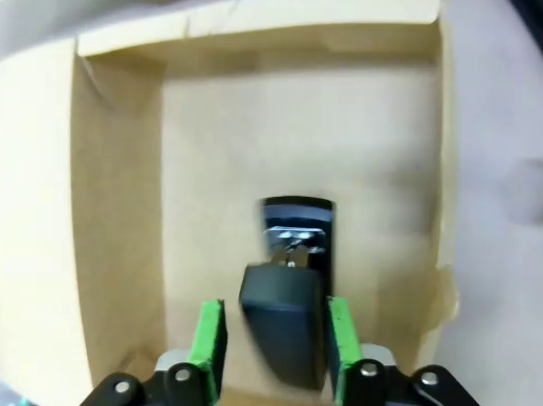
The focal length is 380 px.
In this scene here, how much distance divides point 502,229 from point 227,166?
0.174 meters

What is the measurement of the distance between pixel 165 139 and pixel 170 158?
0.014 meters

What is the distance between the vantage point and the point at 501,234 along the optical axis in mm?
196

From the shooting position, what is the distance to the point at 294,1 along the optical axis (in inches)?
5.61

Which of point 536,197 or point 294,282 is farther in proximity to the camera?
point 536,197

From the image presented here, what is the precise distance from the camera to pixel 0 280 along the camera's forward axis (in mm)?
223

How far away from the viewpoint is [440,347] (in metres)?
0.212

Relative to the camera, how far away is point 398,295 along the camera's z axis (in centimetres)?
21.7

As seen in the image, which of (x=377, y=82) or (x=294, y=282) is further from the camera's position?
(x=377, y=82)

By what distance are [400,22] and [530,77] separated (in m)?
0.116

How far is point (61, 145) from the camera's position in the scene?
188 mm

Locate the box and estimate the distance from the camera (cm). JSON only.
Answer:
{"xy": [120, 211], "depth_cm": 22.7}

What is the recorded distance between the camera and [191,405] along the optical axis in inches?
3.34

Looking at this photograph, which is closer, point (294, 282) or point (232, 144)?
point (294, 282)

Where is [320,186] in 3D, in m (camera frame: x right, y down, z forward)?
(0.029, -0.010, 0.226)

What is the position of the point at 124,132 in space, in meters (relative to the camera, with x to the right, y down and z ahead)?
(-0.092, -0.045, 0.226)

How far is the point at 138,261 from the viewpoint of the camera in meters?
0.245

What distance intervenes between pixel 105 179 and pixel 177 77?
0.287ft
